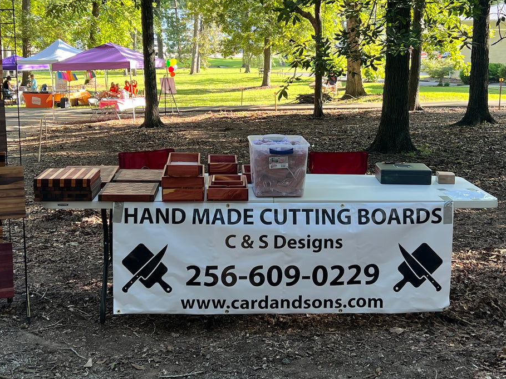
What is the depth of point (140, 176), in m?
4.961
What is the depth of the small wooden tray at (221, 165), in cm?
493.0
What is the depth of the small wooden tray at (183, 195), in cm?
446.9
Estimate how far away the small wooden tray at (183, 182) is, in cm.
447.3
